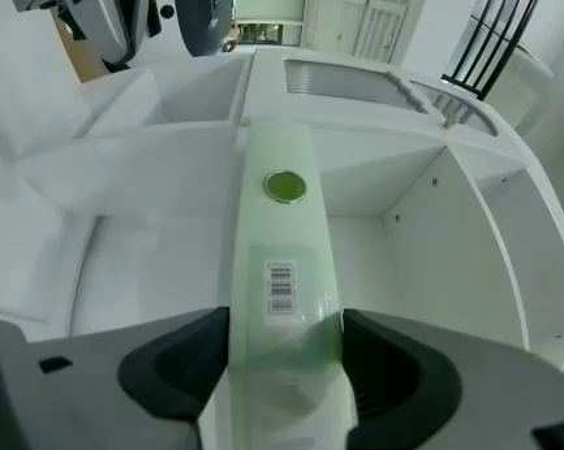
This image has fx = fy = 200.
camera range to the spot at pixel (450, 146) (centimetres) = 23.7
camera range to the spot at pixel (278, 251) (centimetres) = 10.3
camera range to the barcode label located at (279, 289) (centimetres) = 9.7
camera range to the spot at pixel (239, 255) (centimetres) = 10.3
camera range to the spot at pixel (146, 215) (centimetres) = 39.8
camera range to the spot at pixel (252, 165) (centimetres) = 12.6
